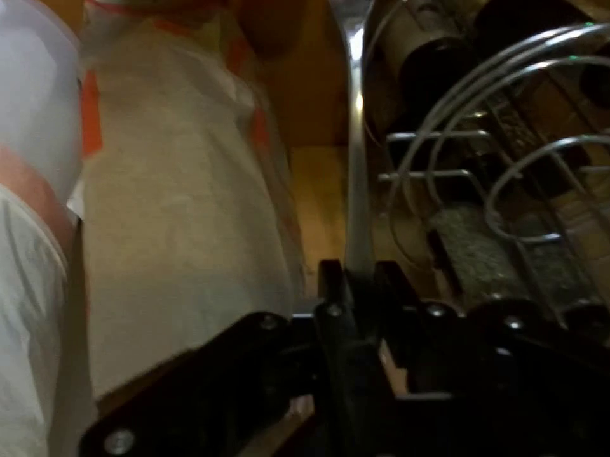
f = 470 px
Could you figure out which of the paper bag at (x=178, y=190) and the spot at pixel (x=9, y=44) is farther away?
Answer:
the spot at pixel (x=9, y=44)
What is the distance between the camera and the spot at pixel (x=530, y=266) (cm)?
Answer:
It's 26.7 centimeters away.
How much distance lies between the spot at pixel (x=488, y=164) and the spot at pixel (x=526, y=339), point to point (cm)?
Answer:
Around 17.0 centimeters, point to point.
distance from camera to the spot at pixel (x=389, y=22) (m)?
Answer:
Its depth is about 0.308 meters.
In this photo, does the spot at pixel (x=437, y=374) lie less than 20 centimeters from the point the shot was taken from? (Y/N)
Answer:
Y.
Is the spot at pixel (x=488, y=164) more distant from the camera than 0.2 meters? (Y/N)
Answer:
Y.
